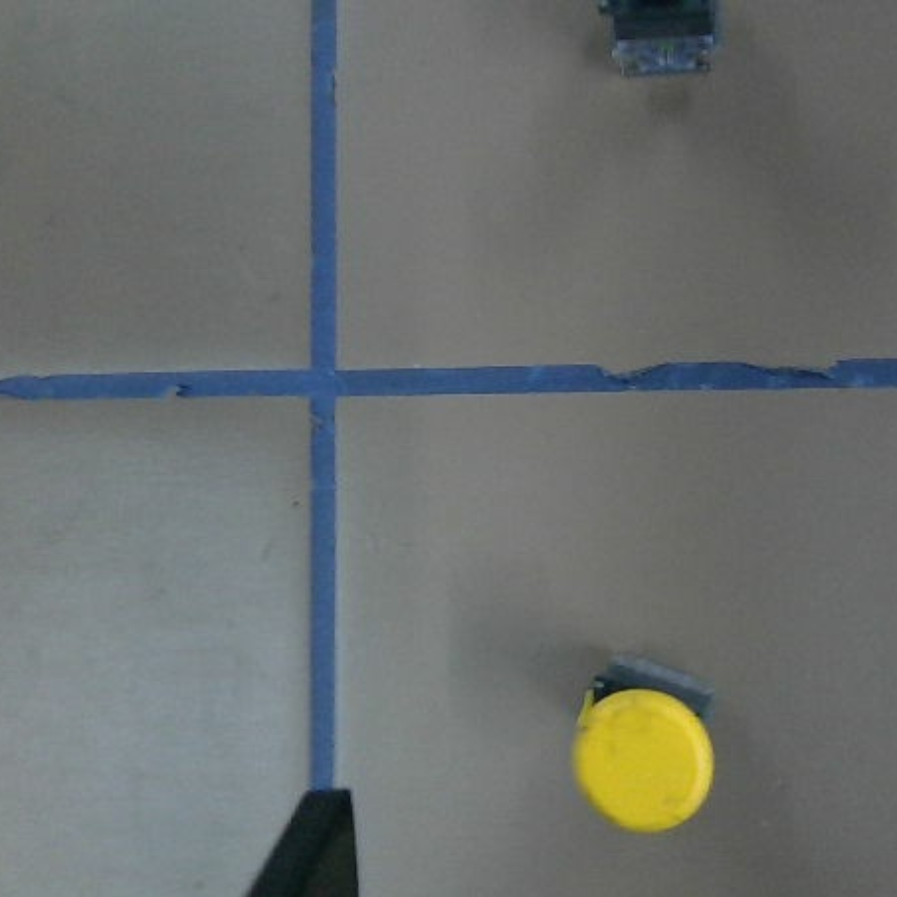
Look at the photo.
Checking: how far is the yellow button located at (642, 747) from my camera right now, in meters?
0.271 meters, roughly.
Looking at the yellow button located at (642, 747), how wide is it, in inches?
1.6 inches, roughly.
